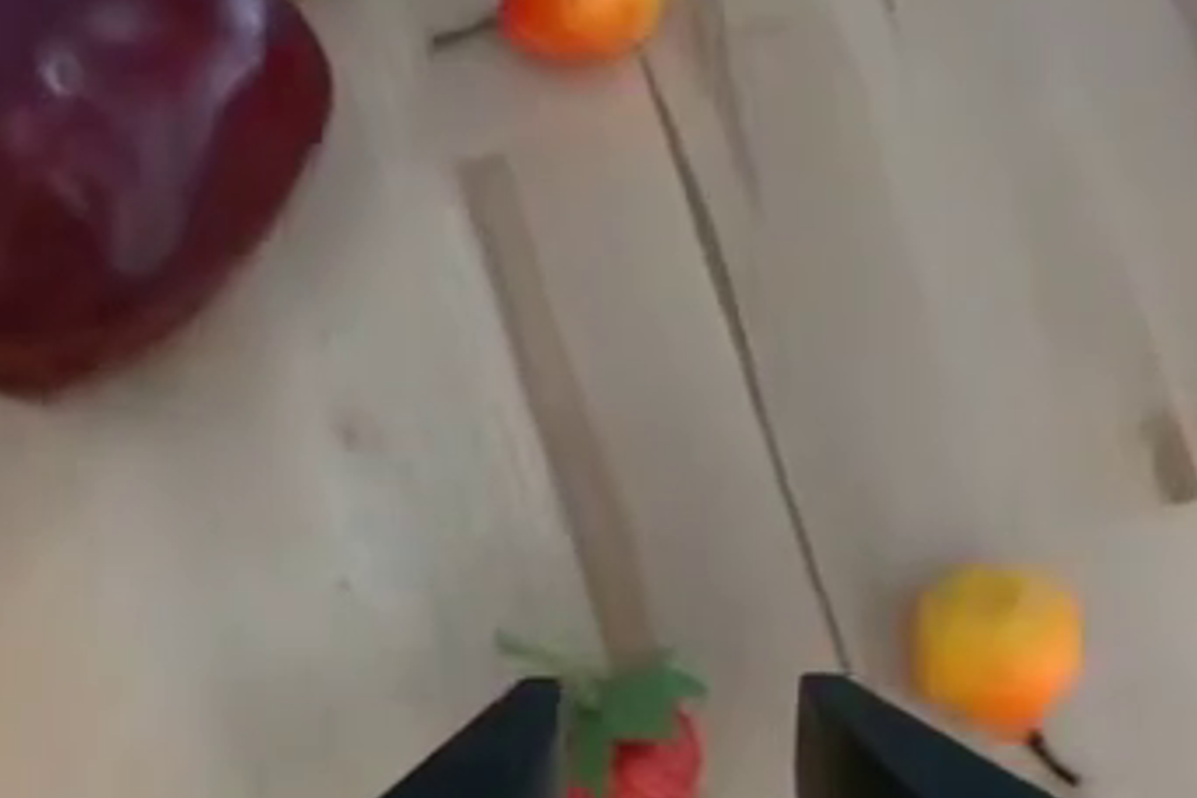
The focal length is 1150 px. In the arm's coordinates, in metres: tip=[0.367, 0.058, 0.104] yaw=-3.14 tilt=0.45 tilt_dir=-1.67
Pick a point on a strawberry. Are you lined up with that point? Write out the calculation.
Strawberry: at (635, 771)
Spot straight below the gripper: (629, 694)
Offset right in the picture: about 0.000 m
Offset up in the picture: about -0.013 m
Picture right, in the arm's axes = (cos(yaw), sin(yaw)) = (cos(-3.14), sin(-3.14)) = (-1.000, -0.002)
Picture up, in the arm's axes = (-sin(yaw), cos(yaw)) = (0.002, -1.000)
Move = offset right * picture right + offset up * picture up = 0.000 * (-1.000, -0.002) + (-0.013) * (0.002, -1.000) = (0.000, 0.013) m
Goal = tip + move = (0.367, 0.058) + (0.000, 0.013) = (0.367, 0.071) m
Length of the move = sqrt(0.000^2 + 0.013^2) = 0.013 m
Lined up (within 0.02 m)? 0.013 < 0.02, so yes
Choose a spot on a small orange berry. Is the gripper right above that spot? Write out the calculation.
Small orange berry: at (995, 652)
Spot straight below the gripper: (629, 694)
Offset right in the picture: about 0.067 m
Offset up in the picture: about 0.007 m
Picture right, in the arm's axes = (cos(yaw), sin(yaw)) = (cos(-3.14), sin(-3.14)) = (-1.000, -0.002)
Picture up, in the arm's axes = (-sin(yaw), cos(yaw)) = (0.002, -1.000)
Move = offset right * picture right + offset up * picture up = 0.067 * (-1.000, -0.002) + 0.007 * (0.002, -1.000) = (-0.067, -0.007) m
Goal = tip + move = (0.367, 0.058) + (-0.067, -0.007) = (0.300, 0.051) m
Length of the move = sqrt((-0.067)^2 + (-0.007)^2) = 0.067 m
Lined up (within 0.02 m)? 0.067 >= 0.02, so no
